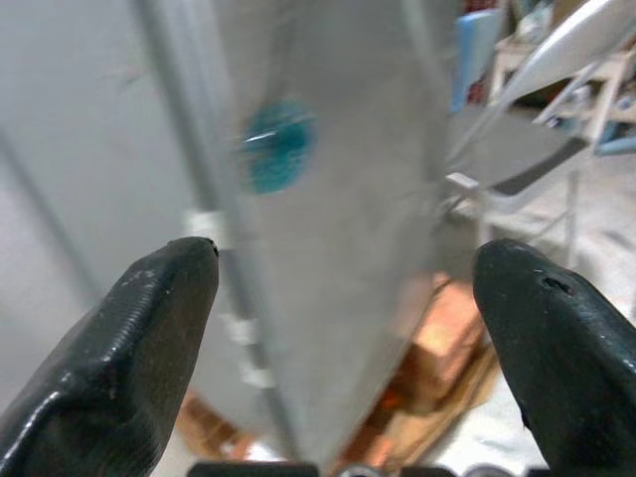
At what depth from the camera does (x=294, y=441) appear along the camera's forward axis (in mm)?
489

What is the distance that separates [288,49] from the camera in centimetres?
27.3

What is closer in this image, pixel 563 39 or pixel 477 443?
pixel 563 39

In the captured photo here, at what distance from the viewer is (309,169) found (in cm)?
33.1

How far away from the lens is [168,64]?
229mm

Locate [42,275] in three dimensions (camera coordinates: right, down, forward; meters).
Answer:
(-0.449, 0.062, 0.648)

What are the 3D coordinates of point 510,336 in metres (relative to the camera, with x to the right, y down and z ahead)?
(0.040, 0.021, 0.086)

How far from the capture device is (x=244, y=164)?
27.3 centimetres

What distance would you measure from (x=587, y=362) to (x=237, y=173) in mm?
239

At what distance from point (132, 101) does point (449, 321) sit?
2.277 ft

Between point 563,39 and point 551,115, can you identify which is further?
point 551,115

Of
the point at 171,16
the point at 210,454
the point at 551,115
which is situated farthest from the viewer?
the point at 551,115

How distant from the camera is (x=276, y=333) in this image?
1.213 feet

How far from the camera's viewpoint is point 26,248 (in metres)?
0.619

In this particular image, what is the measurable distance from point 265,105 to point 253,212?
0.075 m

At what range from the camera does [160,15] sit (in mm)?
211

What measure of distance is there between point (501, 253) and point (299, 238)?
265 millimetres

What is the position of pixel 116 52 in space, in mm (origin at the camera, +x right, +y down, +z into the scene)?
(-127, -116, 251)

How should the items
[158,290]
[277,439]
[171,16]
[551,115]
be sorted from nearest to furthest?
[158,290], [171,16], [277,439], [551,115]

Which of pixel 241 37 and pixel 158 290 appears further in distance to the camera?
pixel 241 37

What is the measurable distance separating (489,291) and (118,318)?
0.077m

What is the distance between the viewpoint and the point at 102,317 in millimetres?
63
